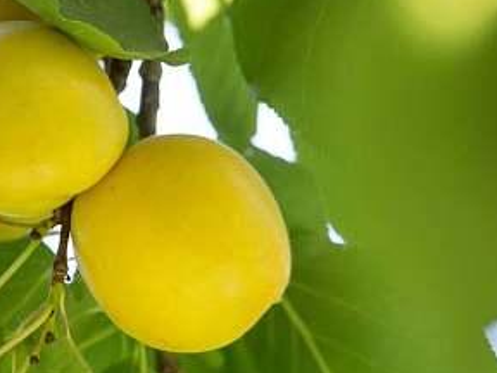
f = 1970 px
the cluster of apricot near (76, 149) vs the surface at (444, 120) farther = cluster of apricot near (76, 149)
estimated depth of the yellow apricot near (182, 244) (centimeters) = 40.1
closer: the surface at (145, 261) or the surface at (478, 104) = surface at (478, 104)
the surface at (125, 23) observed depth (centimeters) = 40.8
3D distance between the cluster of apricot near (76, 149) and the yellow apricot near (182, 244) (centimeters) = 2.9
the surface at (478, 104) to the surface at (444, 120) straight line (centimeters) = 0.6
